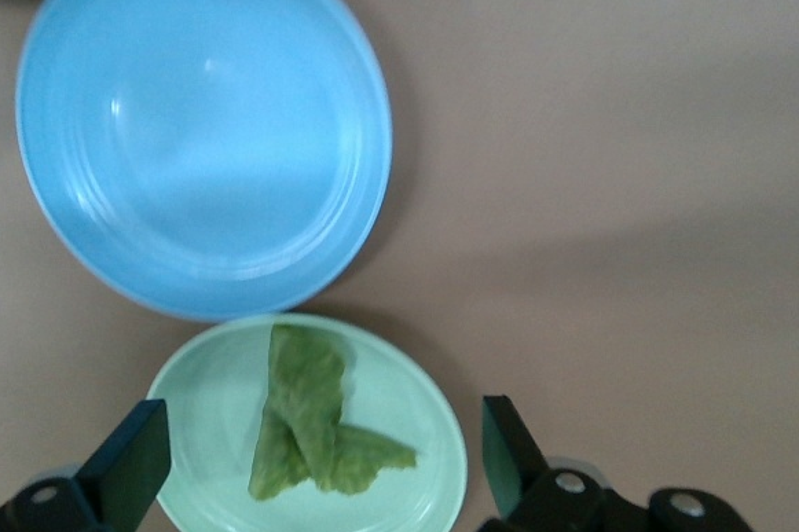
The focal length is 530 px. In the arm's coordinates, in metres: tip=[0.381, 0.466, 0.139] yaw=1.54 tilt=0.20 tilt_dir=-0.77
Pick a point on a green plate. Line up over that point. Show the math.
Green plate: pixel (216, 408)
Going straight down, the gripper lands at: (374, 253)
Offset right in the image: about -0.098 m
Offset up in the image: about -0.104 m
Image right, in the arm's axes = (cos(yaw), sin(yaw)) = (cos(1.54), sin(1.54)) = (0.031, 1.000)
Image up, in the arm's axes = (-sin(yaw), cos(yaw)) = (-1.000, 0.031)
Move = offset right * image right + offset up * image up = -0.098 * (0.031, 1.000) + (-0.104) * (-1.000, 0.031) = (0.101, -0.101) m
Goal = tip + move = (0.381, 0.466) + (0.101, -0.101) = (0.482, 0.365) m
Distance to move = sqrt(0.101^2 + (-0.101)^2) = 0.143 m
Lined up before moving (within 0.02 m)? 0.143 >= 0.02, so no
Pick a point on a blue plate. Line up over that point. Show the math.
Blue plate: pixel (200, 125)
Going straight down, the gripper lands at: (374, 253)
Offset right in the image: about -0.093 m
Offset up in the image: about 0.071 m
Image right, in the arm's axes = (cos(yaw), sin(yaw)) = (cos(1.54), sin(1.54)) = (0.031, 1.000)
Image up, in the arm's axes = (-sin(yaw), cos(yaw)) = (-1.000, 0.031)
Move = offset right * image right + offset up * image up = -0.093 * (0.031, 1.000) + 0.071 * (-1.000, 0.031) = (-0.074, -0.091) m
Goal = tip + move = (0.381, 0.466) + (-0.074, -0.091) = (0.307, 0.375) m
Distance to move = sqrt((-0.074)^2 + (-0.091)^2) = 0.117 m
Lined up before moving (within 0.02 m)? 0.117 >= 0.02, so no
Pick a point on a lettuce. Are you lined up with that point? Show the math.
Lettuce: pixel (310, 422)
Going straight down, the gripper lands at: (374, 253)
Offset right in the image: about -0.033 m
Offset up in the image: about -0.092 m
Image right, in the arm's axes = (cos(yaw), sin(yaw)) = (cos(1.54), sin(1.54)) = (0.031, 1.000)
Image up, in the arm's axes = (-sin(yaw), cos(yaw)) = (-1.000, 0.031)
Move = offset right * image right + offset up * image up = -0.033 * (0.031, 1.000) + (-0.092) * (-1.000, 0.031) = (0.091, -0.036) m
Goal = tip + move = (0.381, 0.466) + (0.091, -0.036) = (0.472, 0.430) m
Distance to move = sqrt(0.091^2 + (-0.036)^2) = 0.098 m
Lined up (within 0.02 m)? 0.098 >= 0.02, so no
